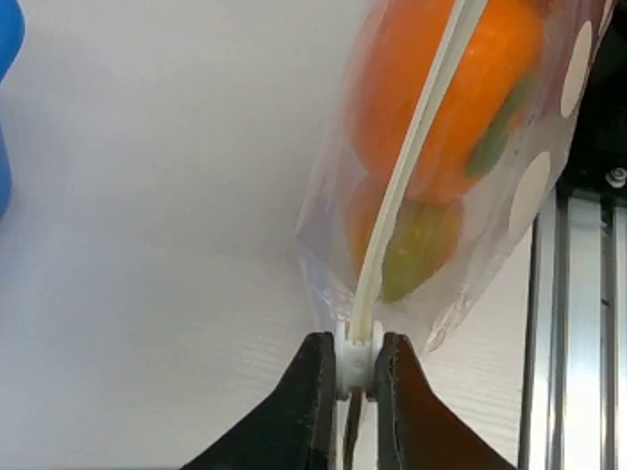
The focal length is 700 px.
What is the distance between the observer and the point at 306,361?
125 mm

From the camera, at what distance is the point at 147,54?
468mm

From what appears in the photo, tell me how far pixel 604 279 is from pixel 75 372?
0.306 m

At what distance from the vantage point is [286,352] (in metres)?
0.372

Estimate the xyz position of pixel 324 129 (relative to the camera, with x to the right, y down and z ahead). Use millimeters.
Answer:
(7, -67, 448)

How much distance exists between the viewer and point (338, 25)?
1.631 feet

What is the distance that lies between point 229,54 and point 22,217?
0.562 feet

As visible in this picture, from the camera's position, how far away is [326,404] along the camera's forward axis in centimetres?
10.3

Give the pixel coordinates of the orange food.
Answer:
[459,84]

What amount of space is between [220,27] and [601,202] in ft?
0.919

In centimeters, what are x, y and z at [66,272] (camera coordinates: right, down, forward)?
(-13.3, 2.1, 38.5)

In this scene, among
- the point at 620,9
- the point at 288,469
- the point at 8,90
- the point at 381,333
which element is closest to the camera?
the point at 288,469

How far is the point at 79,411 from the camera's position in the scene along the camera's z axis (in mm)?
348

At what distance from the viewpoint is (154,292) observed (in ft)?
1.258

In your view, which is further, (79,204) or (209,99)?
(209,99)

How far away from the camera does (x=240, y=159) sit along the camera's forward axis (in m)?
0.432

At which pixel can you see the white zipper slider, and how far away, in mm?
[358, 361], 133 mm

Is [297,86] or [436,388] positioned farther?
[297,86]

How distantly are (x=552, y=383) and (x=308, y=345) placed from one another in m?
0.280
